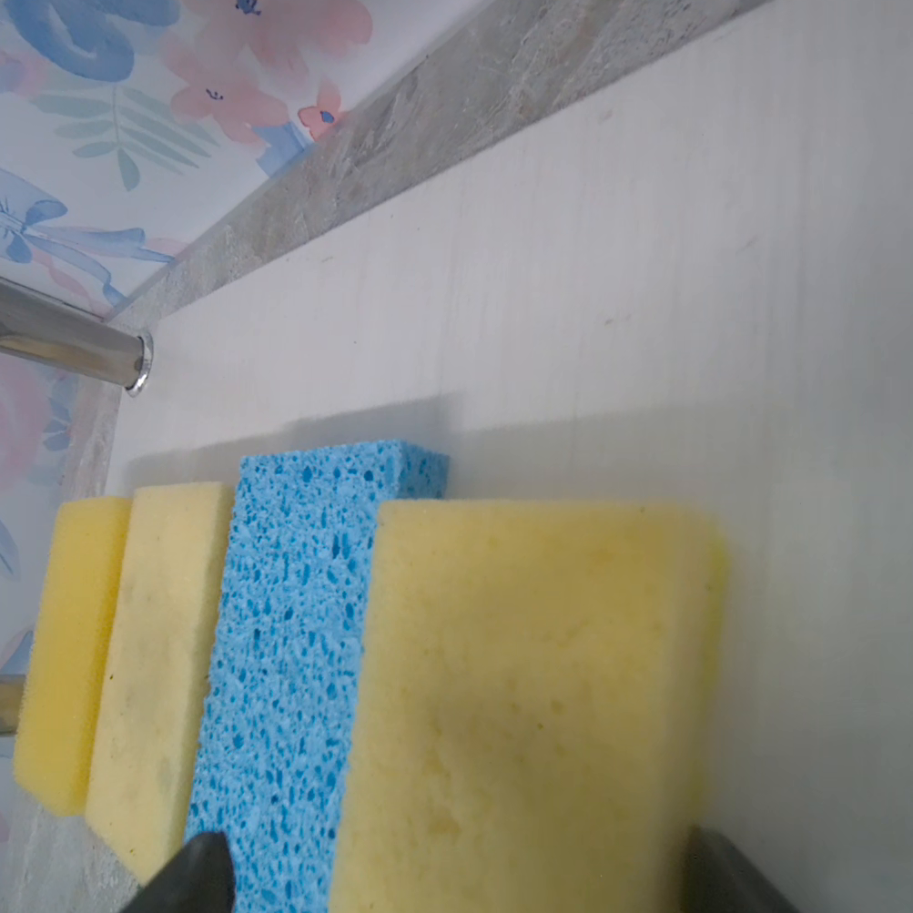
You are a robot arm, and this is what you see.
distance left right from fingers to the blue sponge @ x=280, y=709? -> 4.3 cm left
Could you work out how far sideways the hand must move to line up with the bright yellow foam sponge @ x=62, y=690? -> 15.2 cm left
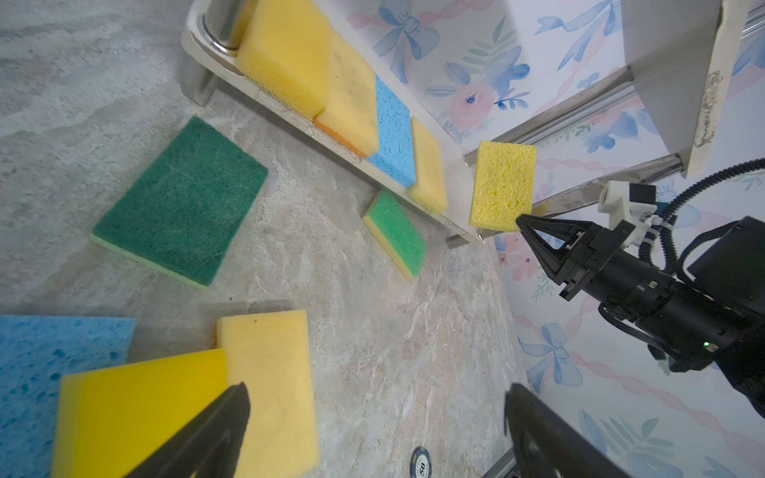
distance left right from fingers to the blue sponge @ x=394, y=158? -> 2.5 cm right
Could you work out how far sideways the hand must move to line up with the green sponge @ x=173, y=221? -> 14.0 cm left
